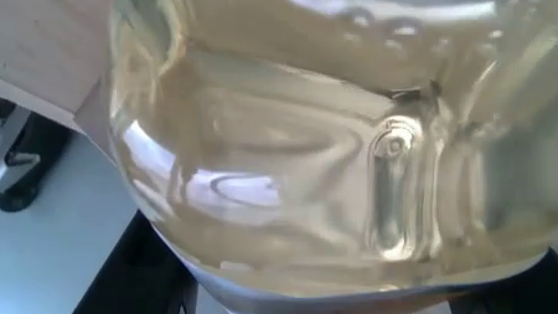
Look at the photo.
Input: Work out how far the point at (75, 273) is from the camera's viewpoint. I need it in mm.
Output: 1503 millimetres
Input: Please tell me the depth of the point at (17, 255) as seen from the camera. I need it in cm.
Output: 166.7 centimetres
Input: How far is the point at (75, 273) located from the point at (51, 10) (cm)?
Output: 127.7 centimetres
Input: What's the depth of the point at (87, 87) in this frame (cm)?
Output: 57.5 centimetres
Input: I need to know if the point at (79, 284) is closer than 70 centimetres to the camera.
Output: no
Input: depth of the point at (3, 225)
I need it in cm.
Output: 178.1 centimetres
